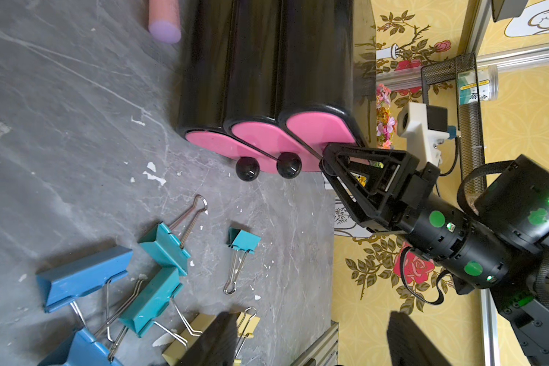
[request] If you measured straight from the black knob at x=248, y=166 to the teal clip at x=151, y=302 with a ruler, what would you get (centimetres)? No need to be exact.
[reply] 16
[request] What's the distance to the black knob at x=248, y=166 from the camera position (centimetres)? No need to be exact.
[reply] 31
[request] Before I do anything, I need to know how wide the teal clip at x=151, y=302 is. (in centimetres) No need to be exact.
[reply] 3
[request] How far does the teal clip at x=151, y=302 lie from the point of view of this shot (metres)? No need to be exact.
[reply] 0.21
